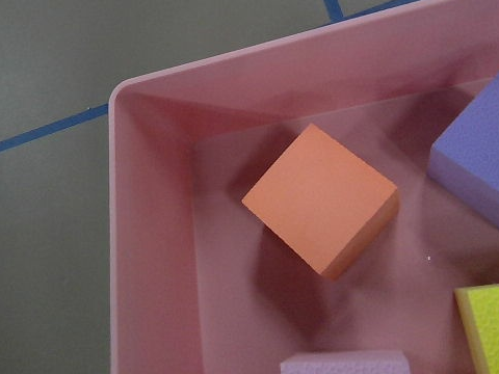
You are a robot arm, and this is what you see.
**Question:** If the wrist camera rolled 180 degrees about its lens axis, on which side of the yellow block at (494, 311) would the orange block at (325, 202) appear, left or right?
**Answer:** right

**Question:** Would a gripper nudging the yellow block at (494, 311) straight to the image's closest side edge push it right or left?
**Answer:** right

